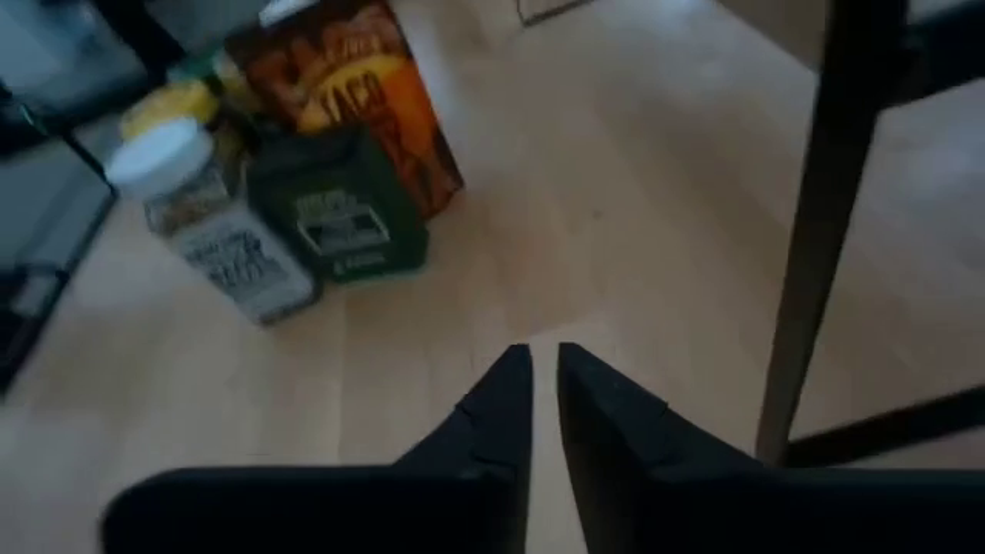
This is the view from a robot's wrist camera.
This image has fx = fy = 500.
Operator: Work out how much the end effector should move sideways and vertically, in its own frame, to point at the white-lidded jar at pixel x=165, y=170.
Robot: left: 152 mm; up: 25 mm
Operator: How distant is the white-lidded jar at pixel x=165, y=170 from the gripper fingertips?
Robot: 194 mm
